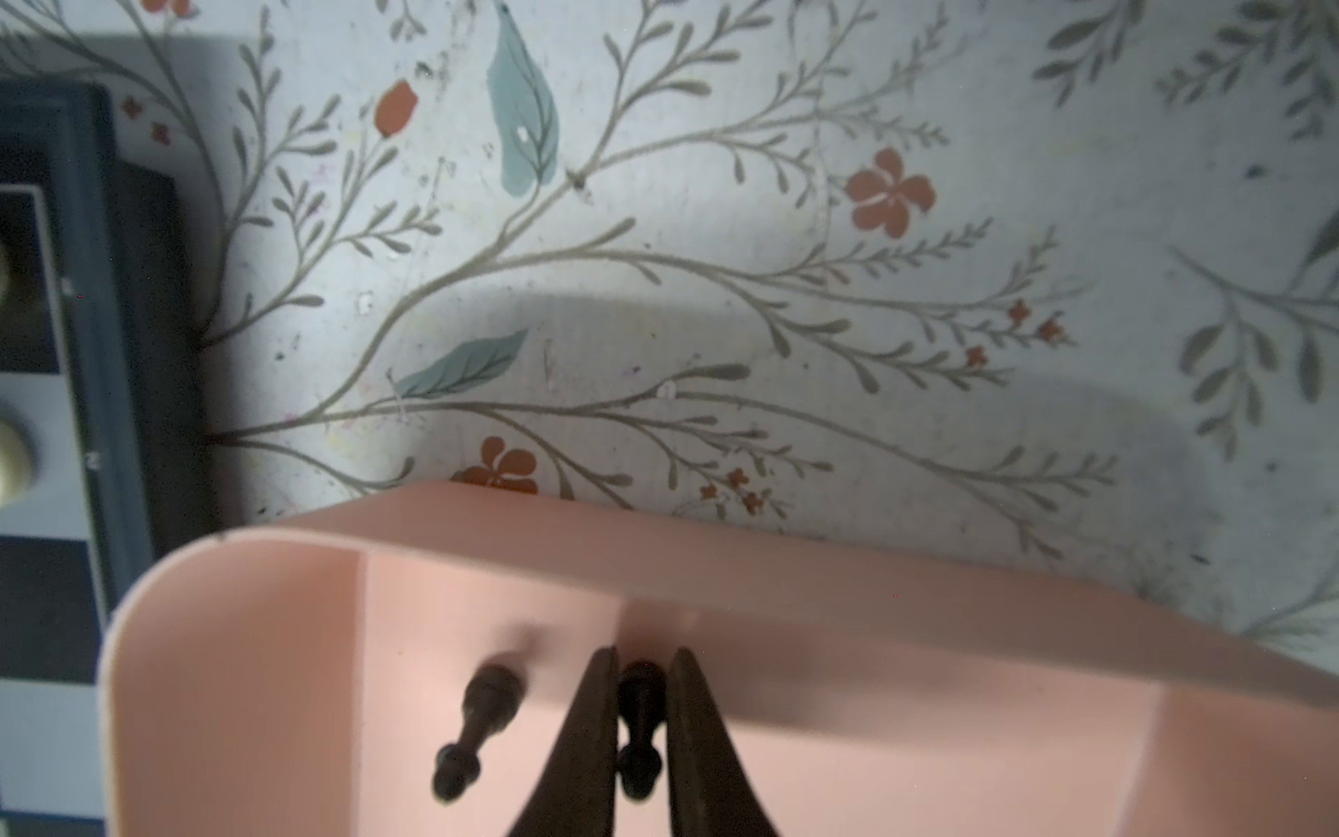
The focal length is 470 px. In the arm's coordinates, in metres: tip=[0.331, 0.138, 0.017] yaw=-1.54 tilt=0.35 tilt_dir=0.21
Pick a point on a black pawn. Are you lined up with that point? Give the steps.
Black pawn: pixel (644, 675)
Going straight down, the gripper lands at: (640, 675)
Error right in the image ≈ 0.001 m
Error up in the image ≈ -0.001 m
Image right, in the arm's axes = (cos(yaw), sin(yaw)) = (cos(-1.54), sin(-1.54)) = (0.031, -1.000)
Image up, in the arm's axes = (-sin(yaw), cos(yaw)) = (1.000, 0.031)
Move = error right × image right + error up × image up = 0.001 × (0.031, -1.000) + (-0.001) × (1.000, 0.031) = (-0.001, -0.001) m
Target = tip + move = (0.331, 0.138) + (-0.001, -0.001) = (0.330, 0.137) m
Distance to move = √((-0.001)² + (-0.001)²) = 0.001 m
Lined up (within 0.02 m)? 0.001 < 0.02, so yes
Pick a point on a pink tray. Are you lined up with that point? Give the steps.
Pink tray: pixel (946, 699)
Going straight down, the gripper lands at: (640, 675)
Error right in the image ≈ 0.063 m
Error up in the image ≈ -0.006 m
Image right, in the arm's axes = (cos(yaw), sin(yaw)) = (cos(-1.54), sin(-1.54)) = (0.031, -1.000)
Image up, in the arm's axes = (-sin(yaw), cos(yaw)) = (1.000, 0.031)
Move = error right × image right + error up × image up = 0.063 × (0.031, -1.000) + (-0.006) × (1.000, 0.031) = (-0.004, -0.063) m
Target = tip + move = (0.331, 0.138) + (-0.004, -0.063) = (0.327, 0.075) m
Distance to move = √((-0.004)² + (-0.063)²) = 0.063 m
Lined up (within 0.02 m)? 0.063 ≥ 0.02, so no
